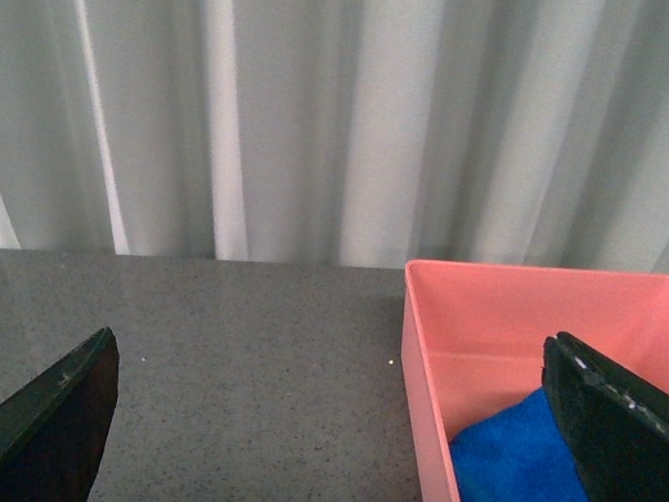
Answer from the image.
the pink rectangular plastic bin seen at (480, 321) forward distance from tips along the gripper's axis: 0.315 m
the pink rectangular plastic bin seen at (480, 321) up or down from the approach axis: down
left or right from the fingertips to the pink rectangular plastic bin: right
